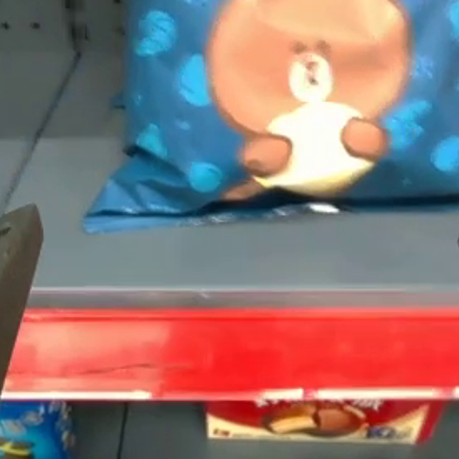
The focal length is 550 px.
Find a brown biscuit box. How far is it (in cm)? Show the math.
Location: (398, 423)
Endpoints: (207, 416), (434, 422)
Span in pixels = sqrt((434 - 207)^2 + (422 - 416)^2) = 227 px
Actual span ≈ 26.4 cm
Depth = focal length * actual span / span in pixels = 550 * 26.4 / 227 = 64.0 cm
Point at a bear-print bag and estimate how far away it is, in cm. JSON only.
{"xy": [302, 72], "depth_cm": 24.0}
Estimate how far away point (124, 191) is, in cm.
27.1
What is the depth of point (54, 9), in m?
0.445
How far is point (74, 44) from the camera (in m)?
0.465
